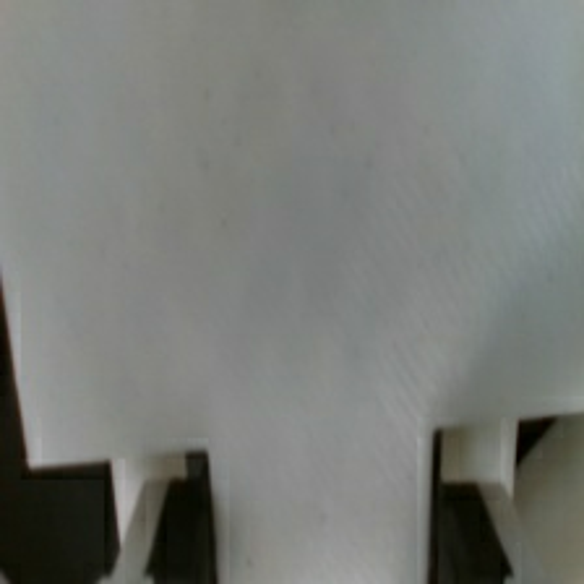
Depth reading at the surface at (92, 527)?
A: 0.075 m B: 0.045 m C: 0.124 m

C

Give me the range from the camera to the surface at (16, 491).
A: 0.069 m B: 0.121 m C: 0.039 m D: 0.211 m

B

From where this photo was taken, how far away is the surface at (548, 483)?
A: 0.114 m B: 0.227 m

A

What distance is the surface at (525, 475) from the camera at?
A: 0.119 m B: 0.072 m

A

